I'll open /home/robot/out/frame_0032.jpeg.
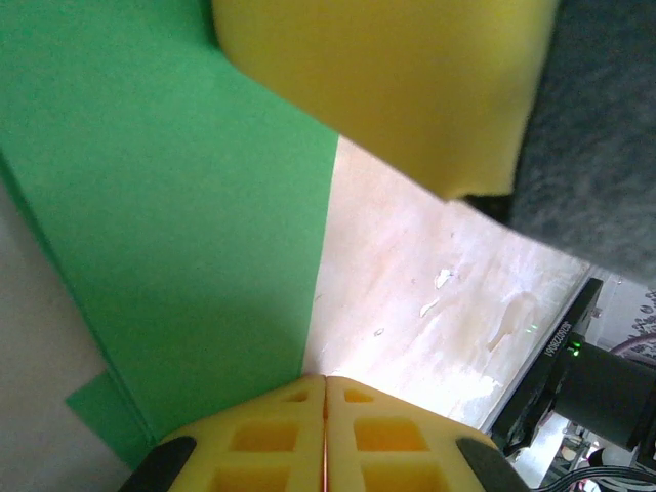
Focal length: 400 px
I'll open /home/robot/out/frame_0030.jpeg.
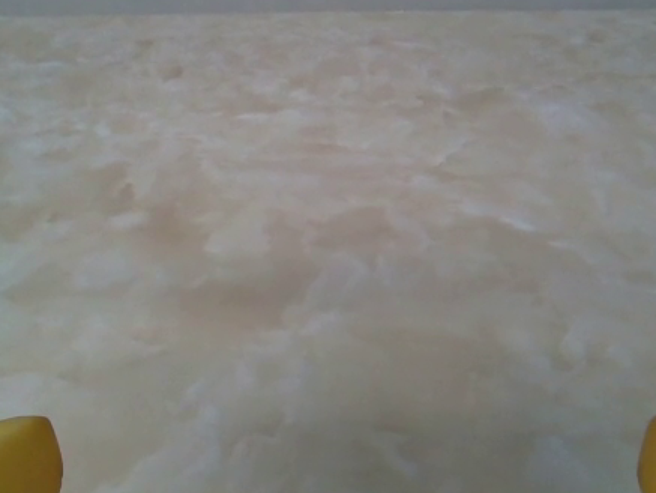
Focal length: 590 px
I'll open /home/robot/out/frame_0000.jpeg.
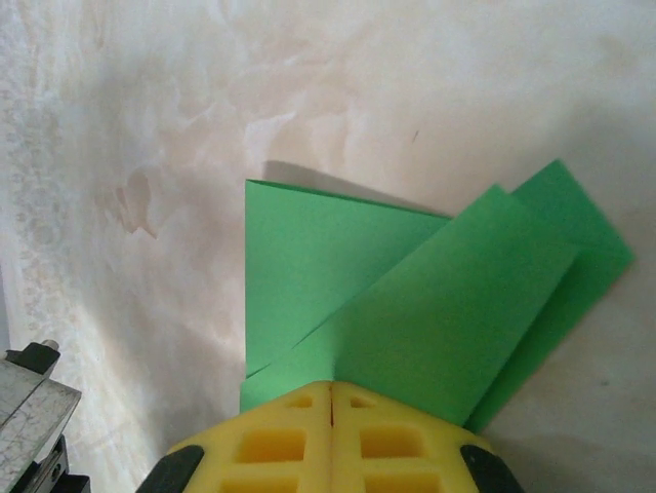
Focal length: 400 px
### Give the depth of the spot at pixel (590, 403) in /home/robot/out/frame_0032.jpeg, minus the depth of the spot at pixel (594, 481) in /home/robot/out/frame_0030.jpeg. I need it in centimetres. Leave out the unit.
11.0

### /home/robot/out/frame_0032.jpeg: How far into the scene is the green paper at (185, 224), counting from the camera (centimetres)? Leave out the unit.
5.6

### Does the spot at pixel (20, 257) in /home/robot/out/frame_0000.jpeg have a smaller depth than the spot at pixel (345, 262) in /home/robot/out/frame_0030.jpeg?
no

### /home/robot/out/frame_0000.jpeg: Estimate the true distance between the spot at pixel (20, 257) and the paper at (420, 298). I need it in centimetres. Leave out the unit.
48.7

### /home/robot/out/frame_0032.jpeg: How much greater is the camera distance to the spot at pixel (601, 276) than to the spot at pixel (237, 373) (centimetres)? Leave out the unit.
32.5

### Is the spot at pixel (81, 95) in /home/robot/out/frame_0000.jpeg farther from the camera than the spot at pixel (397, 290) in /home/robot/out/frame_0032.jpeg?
yes

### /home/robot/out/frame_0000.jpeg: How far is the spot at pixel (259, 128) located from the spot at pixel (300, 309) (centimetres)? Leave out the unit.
4.9

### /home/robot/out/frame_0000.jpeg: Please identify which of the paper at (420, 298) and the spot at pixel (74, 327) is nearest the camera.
paper at (420, 298)

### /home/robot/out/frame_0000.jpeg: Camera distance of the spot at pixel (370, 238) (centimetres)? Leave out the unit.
7.8

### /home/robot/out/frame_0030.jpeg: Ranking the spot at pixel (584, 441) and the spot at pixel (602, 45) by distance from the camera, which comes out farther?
spot at pixel (602, 45)

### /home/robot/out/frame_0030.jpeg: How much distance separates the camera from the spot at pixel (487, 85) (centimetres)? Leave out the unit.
33.9

